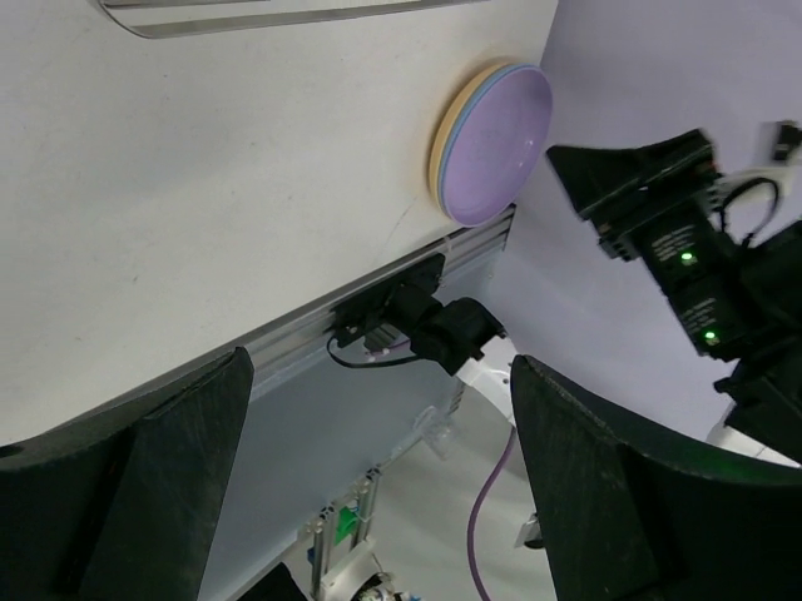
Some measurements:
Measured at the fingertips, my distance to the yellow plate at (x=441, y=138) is 433 mm.
